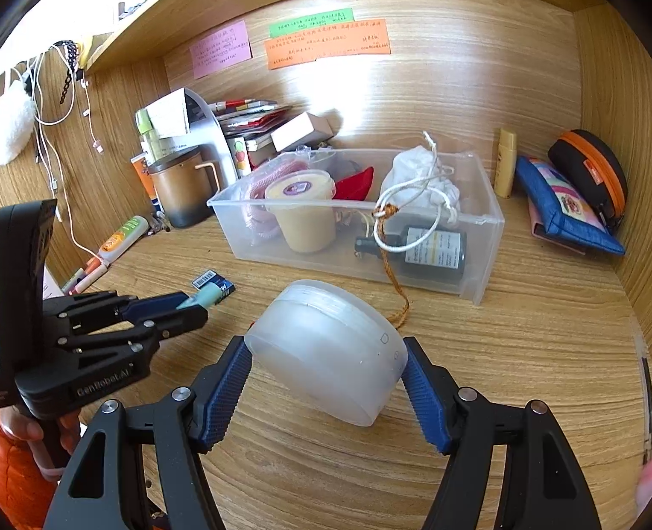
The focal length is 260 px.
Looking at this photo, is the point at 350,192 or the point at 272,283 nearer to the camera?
the point at 272,283

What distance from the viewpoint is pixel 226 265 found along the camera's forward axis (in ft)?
0.92

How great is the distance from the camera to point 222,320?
21.3 cm

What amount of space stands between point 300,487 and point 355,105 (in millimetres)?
465

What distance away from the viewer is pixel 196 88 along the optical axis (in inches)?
16.38

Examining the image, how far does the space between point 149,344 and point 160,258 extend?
9.57 inches

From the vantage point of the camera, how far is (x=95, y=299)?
147 mm

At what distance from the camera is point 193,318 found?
165 millimetres

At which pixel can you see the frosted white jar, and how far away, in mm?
(326, 351), 83 mm

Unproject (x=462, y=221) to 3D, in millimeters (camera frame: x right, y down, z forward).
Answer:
(87, -29, 151)

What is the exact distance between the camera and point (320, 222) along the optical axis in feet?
0.67

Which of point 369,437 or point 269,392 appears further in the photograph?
point 269,392

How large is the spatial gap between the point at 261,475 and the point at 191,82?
0.64 meters

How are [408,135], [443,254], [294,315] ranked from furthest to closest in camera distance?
[408,135] > [443,254] > [294,315]

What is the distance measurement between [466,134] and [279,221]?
0.33 m

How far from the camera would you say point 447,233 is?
16.3 cm

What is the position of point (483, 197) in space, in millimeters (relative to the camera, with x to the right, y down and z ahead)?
(136, -59, 195)

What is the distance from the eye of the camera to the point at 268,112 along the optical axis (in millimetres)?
345
